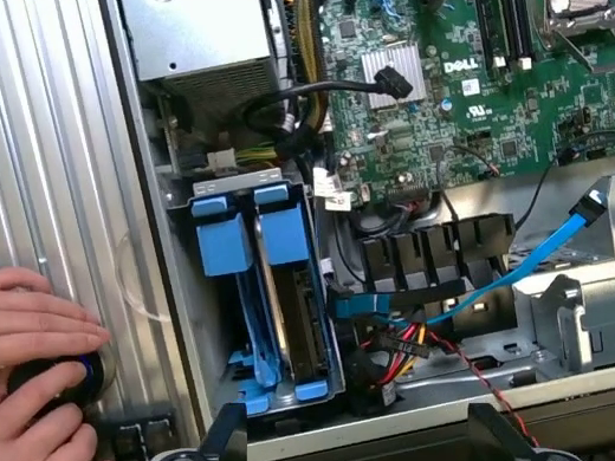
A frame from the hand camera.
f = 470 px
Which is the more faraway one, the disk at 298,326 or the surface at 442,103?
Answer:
the surface at 442,103
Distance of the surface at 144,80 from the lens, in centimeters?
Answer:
22.0 centimeters
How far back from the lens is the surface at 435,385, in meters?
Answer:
0.275 meters
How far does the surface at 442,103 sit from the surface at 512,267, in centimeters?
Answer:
13.6 centimeters
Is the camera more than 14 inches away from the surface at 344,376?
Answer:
no
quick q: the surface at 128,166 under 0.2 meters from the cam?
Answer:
no
